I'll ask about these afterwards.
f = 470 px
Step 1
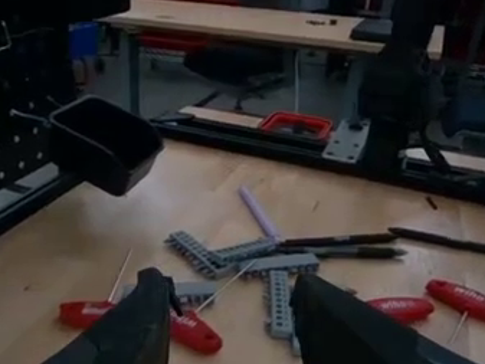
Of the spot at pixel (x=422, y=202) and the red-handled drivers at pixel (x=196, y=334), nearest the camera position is the red-handled drivers at pixel (x=196, y=334).
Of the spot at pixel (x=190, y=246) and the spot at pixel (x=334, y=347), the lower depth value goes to the spot at pixel (x=334, y=347).
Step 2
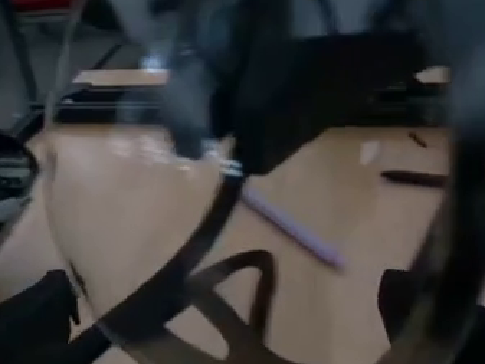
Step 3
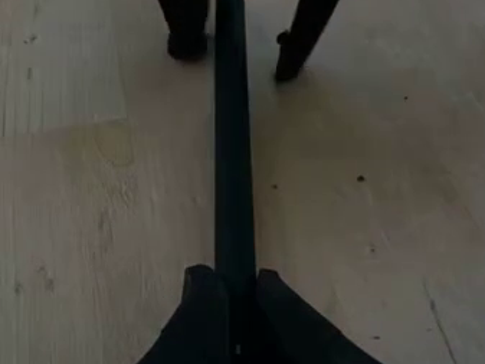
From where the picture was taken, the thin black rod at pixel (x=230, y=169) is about 10.4 cm away.
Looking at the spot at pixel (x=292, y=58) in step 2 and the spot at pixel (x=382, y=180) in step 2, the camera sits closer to the spot at pixel (x=292, y=58) in step 2.
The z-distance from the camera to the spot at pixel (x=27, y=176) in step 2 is 32.9 cm.
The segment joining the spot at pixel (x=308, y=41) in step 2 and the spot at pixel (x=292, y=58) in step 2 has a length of 0.3 cm.
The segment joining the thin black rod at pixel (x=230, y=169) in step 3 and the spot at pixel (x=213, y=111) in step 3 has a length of 2.2 cm.
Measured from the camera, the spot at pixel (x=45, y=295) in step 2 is 8.4 cm away.
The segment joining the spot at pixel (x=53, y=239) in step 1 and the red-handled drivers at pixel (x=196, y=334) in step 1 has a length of 22.1 cm.
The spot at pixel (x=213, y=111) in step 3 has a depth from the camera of 12.0 cm.
